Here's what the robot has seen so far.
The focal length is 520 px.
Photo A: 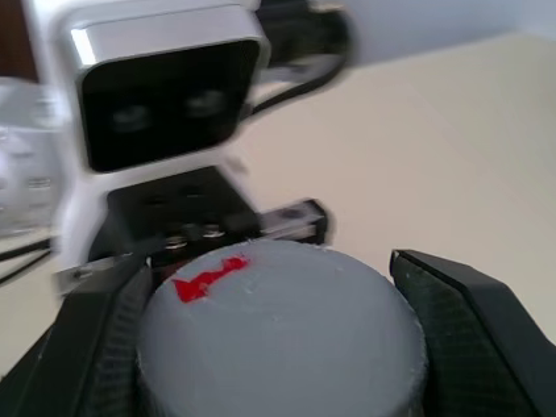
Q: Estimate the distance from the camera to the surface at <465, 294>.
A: approx. 7.6 cm
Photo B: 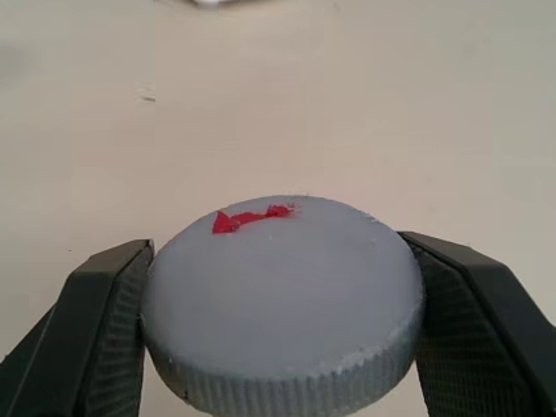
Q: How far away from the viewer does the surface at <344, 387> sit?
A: approx. 7.0 cm
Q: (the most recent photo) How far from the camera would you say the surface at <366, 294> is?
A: approx. 8.0 cm
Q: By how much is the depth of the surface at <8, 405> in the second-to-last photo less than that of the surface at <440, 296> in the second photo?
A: 2.3 cm
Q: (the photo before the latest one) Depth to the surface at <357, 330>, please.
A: approx. 8.2 cm
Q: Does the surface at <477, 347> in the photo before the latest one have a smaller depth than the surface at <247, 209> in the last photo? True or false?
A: true
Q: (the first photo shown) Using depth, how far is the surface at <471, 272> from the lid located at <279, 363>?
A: approx. 3.3 cm
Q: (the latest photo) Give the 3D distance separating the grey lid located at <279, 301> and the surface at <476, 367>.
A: approx. 2.8 cm
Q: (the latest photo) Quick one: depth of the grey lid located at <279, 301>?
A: approx. 7.9 cm
